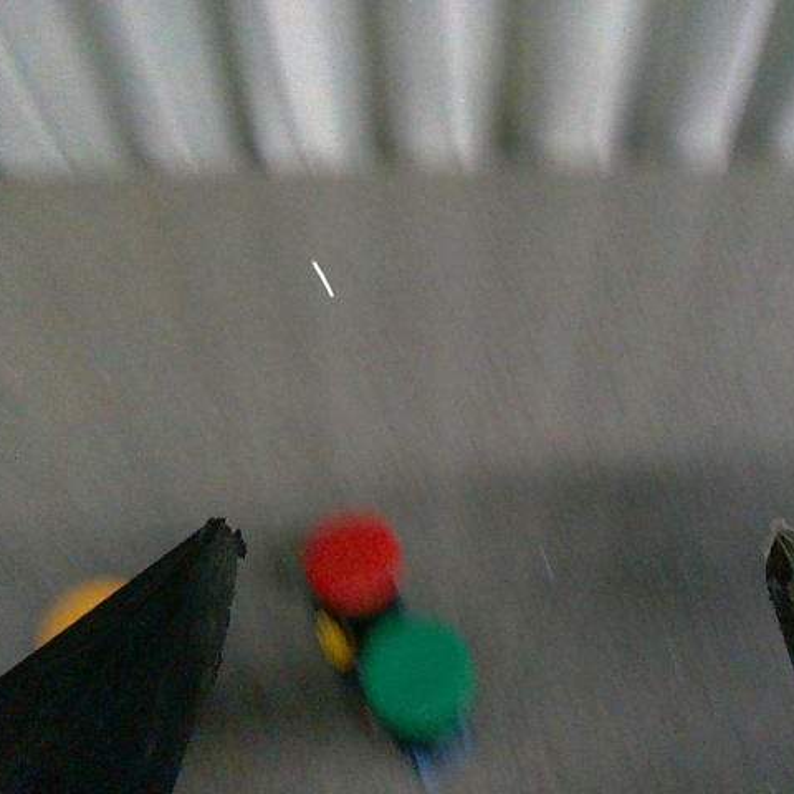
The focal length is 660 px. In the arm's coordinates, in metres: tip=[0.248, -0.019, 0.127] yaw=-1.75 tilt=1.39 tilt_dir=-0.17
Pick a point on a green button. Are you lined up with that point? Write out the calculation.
Green button: pixel (414, 675)
Going straight down, the gripper lands: below the image
Offset right in the image ≈ -0.017 m
Offset up in the image ≈ 0.043 m
Image right, in the arm's axes = (cos(yaw), sin(yaw)) = (cos(-1.75), sin(-1.75)) = (-0.178, -0.984)
Image up, in the arm's axes = (-sin(yaw), cos(yaw)) = (0.984, -0.178)
Move = offset right × image right + offset up × image up = -0.017 × (-0.178, -0.984) + 0.043 × (0.984, -0.178) = (0.045, 0.009) m
New position = tip + move = (0.248, -0.019) + (0.045, 0.009) = (0.293, -0.010) m
Length of the move = √(0.045² + 0.009²) = 0.046 m
Lined up (within 0.02 m)? 0.046 ≥ 0.02, so no
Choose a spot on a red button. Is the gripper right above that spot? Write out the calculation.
Red button: pixel (349, 563)
Going straight down, the gripper lands: below the image
Offset right in the image ≈ -0.043 m
Offset up in the image ≈ 0.090 m
Image right, in the arm's axes = (cos(yaw), sin(yaw)) = (cos(-1.75), sin(-1.75)) = (-0.178, -0.984)
Image up, in the arm's axes = (-sin(yaw), cos(yaw)) = (0.984, -0.178)
Move = offset right × image right + offset up × image up = -0.043 × (-0.178, -0.984) + 0.090 × (0.984, -0.178) = (0.096, 0.026) m
New position = tip + move = (0.248, -0.019) + (0.096, 0.026) = (0.344, 0.007) m
Length of the move = √(0.096² + 0.026²) = 0.099 m
Lined up (within 0.02 m)? 0.099 ≥ 0.02, so no
